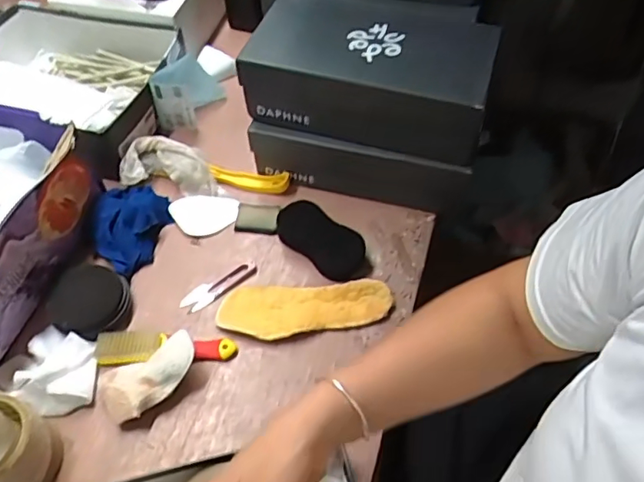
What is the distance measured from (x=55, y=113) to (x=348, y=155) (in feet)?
1.549

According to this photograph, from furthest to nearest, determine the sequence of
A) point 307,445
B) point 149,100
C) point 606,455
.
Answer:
point 149,100, point 307,445, point 606,455

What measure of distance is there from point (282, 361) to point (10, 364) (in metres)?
0.310

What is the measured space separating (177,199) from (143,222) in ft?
0.239

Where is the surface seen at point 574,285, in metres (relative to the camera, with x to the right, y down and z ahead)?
(0.157, 0.028, 0.338)

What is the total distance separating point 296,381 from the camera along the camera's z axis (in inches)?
24.30

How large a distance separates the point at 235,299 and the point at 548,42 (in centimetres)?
82.7

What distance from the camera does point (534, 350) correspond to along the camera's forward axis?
437 millimetres

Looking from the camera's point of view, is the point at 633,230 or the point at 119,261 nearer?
the point at 633,230

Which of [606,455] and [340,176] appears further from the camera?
[340,176]

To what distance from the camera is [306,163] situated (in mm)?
742

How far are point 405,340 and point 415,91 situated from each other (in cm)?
31.5

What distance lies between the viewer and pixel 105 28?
34.79 inches

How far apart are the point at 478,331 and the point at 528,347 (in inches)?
1.93

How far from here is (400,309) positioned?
664 mm

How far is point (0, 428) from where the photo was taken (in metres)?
0.514

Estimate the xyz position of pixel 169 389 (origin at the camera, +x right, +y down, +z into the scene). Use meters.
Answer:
(-0.165, 0.161, 0.588)

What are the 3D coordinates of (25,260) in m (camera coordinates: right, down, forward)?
(-0.339, 0.022, 0.621)

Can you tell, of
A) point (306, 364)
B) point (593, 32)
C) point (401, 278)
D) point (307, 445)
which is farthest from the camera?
point (593, 32)

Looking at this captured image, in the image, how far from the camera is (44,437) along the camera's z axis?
553 millimetres

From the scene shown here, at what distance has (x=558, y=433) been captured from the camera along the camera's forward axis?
309 mm

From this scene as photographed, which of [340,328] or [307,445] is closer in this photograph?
[307,445]

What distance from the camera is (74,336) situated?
61.6 cm
